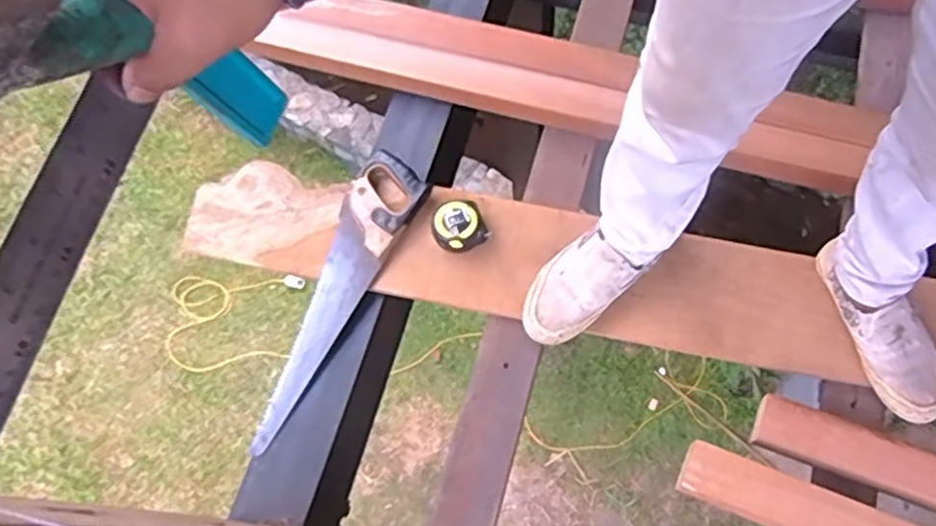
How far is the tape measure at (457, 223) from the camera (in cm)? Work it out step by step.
Opposite edges: (431, 229), (489, 229)
Physical size ≈ 8.7 cm
Size in the image = 489 - 431 = 58 px
Focal length ≈ 690 px
Distance from the camera = focal length · physical size / size in the image = 690 · 8.7 / 58 = 103.5 cm
